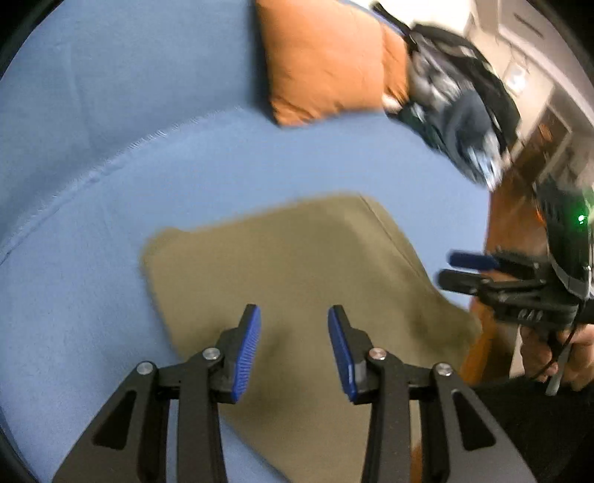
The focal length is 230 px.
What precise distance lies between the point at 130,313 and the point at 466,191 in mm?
852

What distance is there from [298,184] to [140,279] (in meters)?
0.28

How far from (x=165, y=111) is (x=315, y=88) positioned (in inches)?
13.70

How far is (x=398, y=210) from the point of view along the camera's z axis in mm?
396

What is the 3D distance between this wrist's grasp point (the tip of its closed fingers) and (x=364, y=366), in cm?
6.3

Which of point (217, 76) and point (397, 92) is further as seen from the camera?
point (397, 92)

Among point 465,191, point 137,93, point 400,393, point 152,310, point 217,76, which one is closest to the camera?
point 400,393

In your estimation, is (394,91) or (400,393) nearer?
(400,393)

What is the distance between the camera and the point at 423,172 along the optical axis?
511mm

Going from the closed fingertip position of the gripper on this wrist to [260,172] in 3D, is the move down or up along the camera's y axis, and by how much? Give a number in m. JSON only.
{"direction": "up", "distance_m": 0.171}

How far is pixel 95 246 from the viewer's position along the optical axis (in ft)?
0.80

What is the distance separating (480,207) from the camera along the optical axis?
528 millimetres

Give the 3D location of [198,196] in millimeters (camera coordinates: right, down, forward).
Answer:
(-142, -85, 319)

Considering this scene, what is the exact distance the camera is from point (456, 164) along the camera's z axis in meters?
0.63

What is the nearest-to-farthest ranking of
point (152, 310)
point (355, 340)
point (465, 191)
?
point (355, 340), point (152, 310), point (465, 191)

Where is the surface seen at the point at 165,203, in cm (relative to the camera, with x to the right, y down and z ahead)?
(-19.2, -7.5, 30.2)

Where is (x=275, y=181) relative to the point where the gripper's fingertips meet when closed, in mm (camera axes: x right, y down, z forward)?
(-28, -152, 234)

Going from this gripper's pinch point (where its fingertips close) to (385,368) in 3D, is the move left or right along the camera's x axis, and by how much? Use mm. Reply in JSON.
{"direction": "right", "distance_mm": 33}

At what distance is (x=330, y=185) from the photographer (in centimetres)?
38.8

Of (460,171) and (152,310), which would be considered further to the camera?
(460,171)

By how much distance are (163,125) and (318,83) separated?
1.223 feet

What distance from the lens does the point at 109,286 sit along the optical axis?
22.1 centimetres

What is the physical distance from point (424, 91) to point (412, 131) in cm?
27.5

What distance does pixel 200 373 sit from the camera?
0.211ft

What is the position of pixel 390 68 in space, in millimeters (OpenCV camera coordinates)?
(401, -756, 646)

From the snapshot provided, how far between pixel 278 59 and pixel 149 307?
53.2 centimetres

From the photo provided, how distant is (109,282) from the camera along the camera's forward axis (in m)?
0.22
